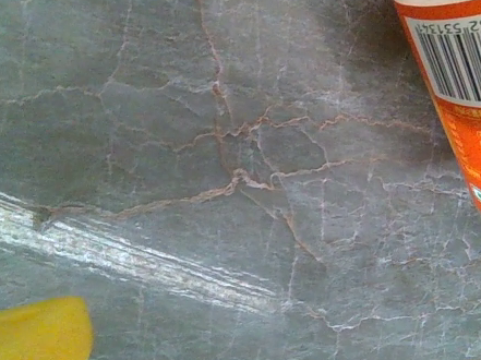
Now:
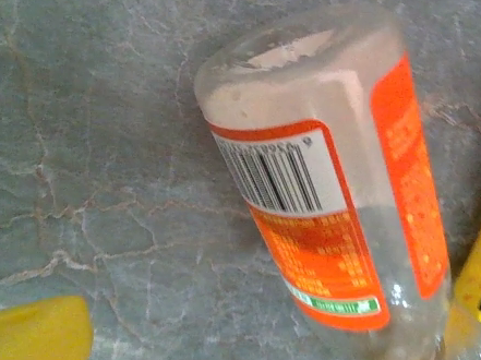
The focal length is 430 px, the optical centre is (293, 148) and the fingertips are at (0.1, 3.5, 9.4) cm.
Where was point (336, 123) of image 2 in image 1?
out of view
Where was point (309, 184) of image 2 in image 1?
out of view
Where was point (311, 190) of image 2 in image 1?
out of view
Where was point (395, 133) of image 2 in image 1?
out of view
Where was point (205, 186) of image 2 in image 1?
[374, 97]
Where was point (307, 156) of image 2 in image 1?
out of view
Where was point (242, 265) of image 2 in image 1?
[413, 183]
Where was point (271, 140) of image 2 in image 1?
out of view
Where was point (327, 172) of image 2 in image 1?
out of view
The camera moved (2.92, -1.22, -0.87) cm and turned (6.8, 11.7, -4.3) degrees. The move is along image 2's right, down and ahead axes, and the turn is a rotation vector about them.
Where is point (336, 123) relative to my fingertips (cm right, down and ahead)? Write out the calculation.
Match in image 1: out of view, so can't triangulate
Depth by eye ≈ 9.8 cm
Right of the camera = (x - centre x) * depth / focal length = (336 - 293) * 9.8 / 430 = 1.0 cm
Down from the camera = (y - centre y) * depth / focal length = (123 - 148) * 9.8 / 430 = -0.6 cm
From the fingertips = (right, down, depth) - fingertips = (1.0, -0.6, 9.8) - (0.1, 3.5, 9.4) = (0.9, -4.1, 0.4) cm
If I closed now, would that point be between the fingertips? no
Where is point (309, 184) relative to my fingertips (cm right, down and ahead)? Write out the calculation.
Match in image 1: out of view, so can't triangulate
Depth by eye ≈ 10.3 cm
Right of the camera = (x - centre x) * depth / focal length = (309 - 293) * 10.3 / 430 = 0.4 cm
Down from the camera = (y - centre y) * depth / focal length = (184 - 148) * 10.3 / 430 = 0.9 cm
From the fingertips = (right, down, depth) - fingertips = (0.4, 0.9, 10.3) - (0.1, 3.5, 9.4) = (0.3, -2.6, 0.9) cm
If I closed now, would that point be between the fingertips? no
